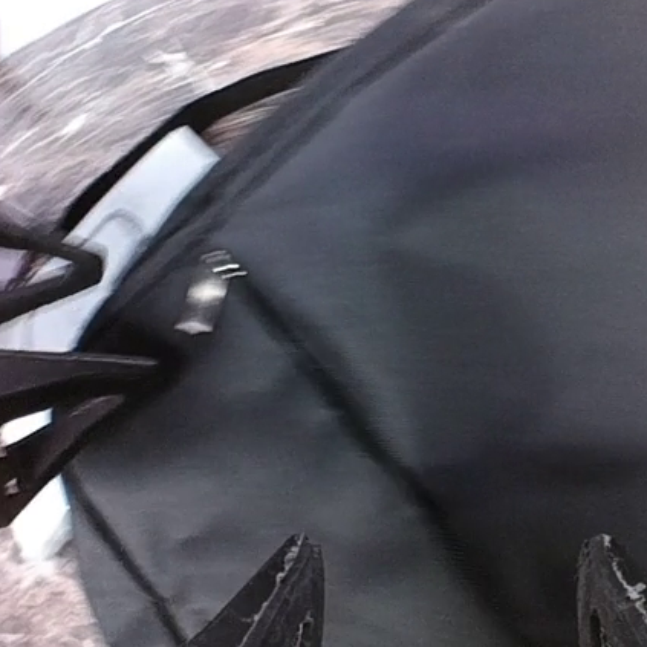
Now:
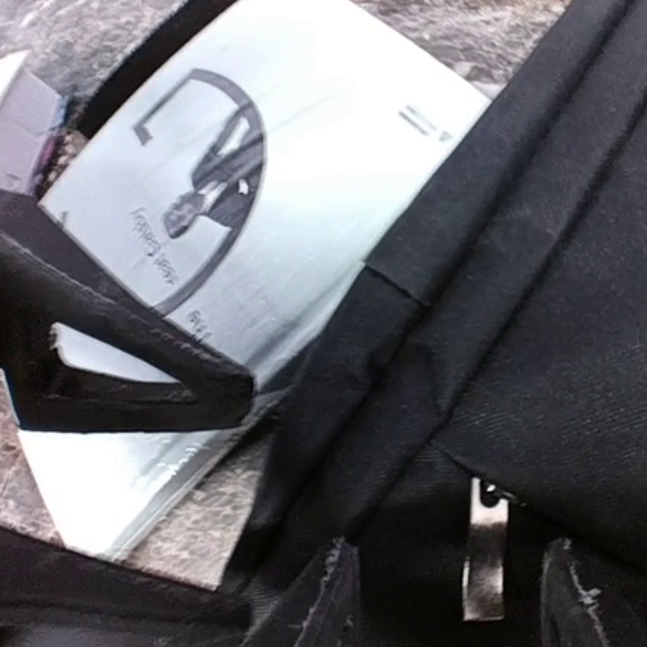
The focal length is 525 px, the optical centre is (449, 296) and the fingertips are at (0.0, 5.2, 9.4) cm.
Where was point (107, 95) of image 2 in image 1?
[64, 223]
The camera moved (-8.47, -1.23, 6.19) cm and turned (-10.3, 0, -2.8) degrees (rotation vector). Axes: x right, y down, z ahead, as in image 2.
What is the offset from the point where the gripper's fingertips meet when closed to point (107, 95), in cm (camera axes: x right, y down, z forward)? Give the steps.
In image 1: (64, 223)
Lens distortion: too large to triangulate
Depth by eye ≈ 20.3 cm
Right of the camera ≈ -16.5 cm
Down from the camera ≈ -9.7 cm
Offset = (right, down, depth) - fingertips = (-16.5, -9.7, 20.3) - (0.0, 5.2, 9.4) = (-16.5, -14.9, 10.9) cm
Is that point where the fingertips would close? no
